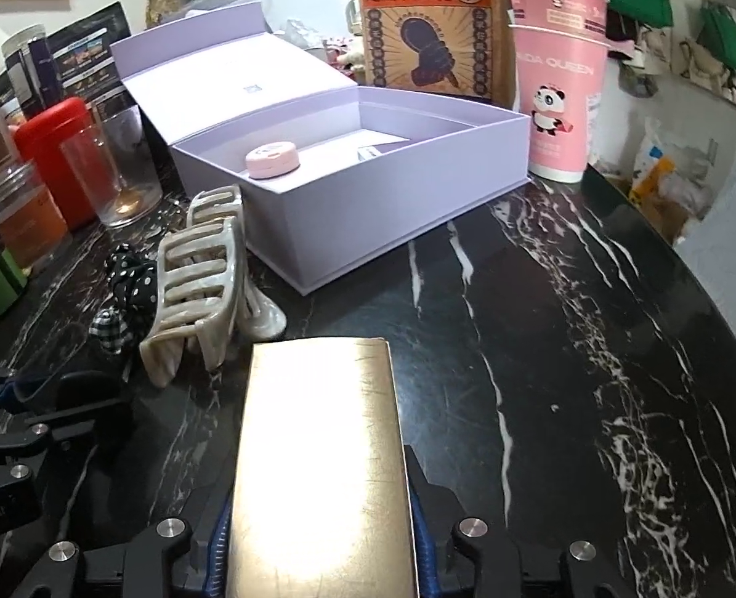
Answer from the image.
- For my depth test, please say which of the open lilac box at (391, 205) and the marble table at (606, 334) is the farther object. Format: JSON
- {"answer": "open lilac box"}
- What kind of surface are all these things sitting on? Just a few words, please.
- A black marble-patterned tabletop
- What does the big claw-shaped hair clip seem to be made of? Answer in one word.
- Plastic
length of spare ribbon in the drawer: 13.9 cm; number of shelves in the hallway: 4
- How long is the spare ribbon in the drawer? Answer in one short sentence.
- The spare ribbon is 13.9 cm long.
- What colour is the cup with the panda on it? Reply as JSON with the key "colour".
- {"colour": "pink"}
- What is the distance between the gold box at (324, 488) and the spot at pixel (160, 214), measured point to point, in centimeters? Round it. Format: JSON
- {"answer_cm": 33}
- Is the gold box at (324, 488) out past 20 cm from the camera? Format: JSON
- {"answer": false}
